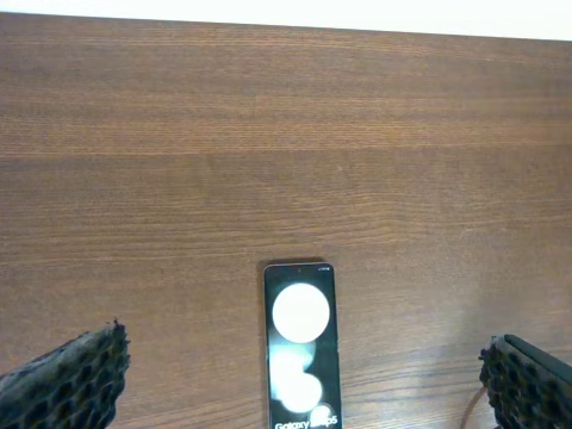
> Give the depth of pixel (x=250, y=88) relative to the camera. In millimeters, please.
419 mm
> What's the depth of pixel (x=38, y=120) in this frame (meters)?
0.383 m
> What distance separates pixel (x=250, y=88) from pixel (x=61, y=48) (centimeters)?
18.9 cm
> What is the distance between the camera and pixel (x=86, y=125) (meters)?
0.388 m
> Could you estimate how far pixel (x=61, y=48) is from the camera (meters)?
0.398 m
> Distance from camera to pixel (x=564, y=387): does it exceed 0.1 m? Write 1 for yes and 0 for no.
0
